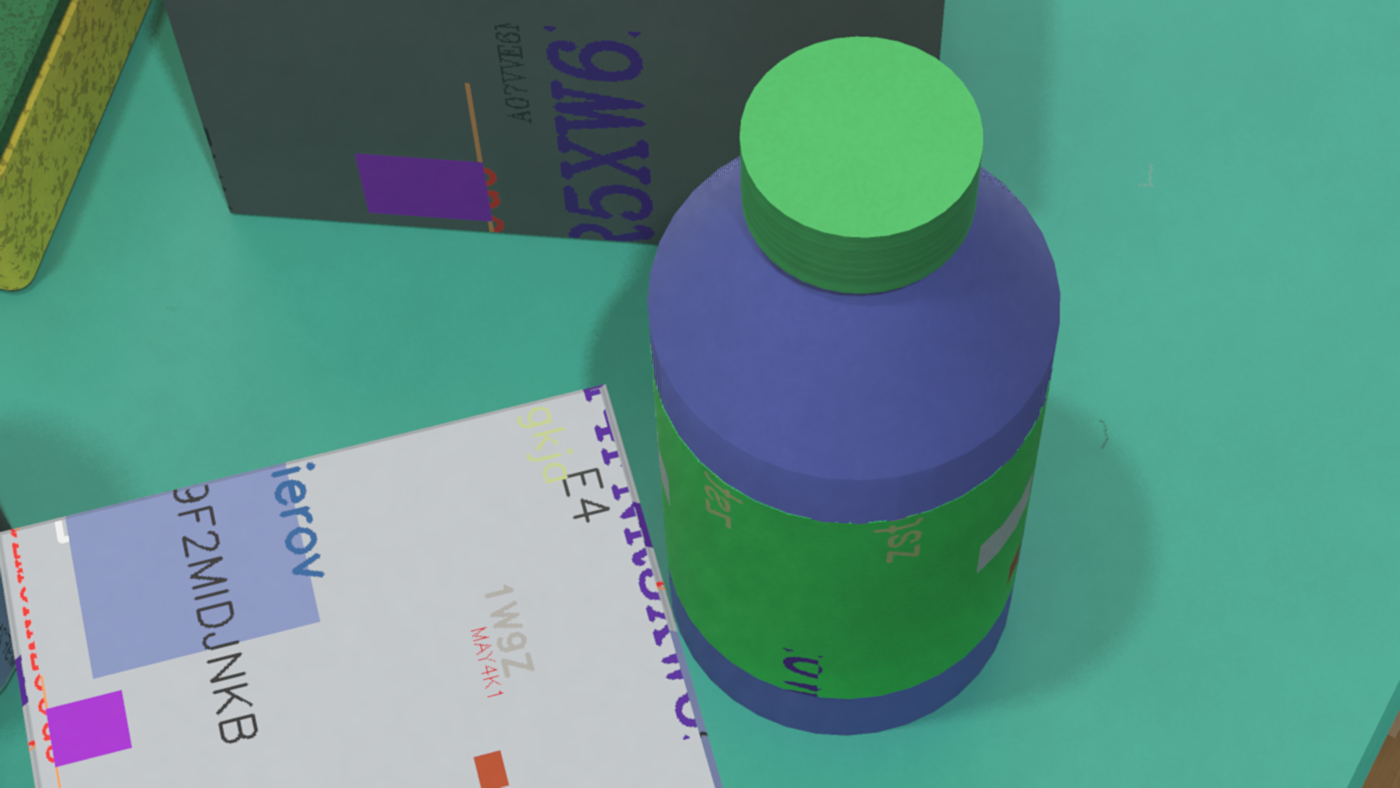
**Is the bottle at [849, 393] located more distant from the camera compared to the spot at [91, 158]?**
nope

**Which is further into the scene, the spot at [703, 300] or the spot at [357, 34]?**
I think the spot at [357, 34].

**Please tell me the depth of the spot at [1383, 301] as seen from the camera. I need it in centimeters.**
Somewhere near 47.1 cm.

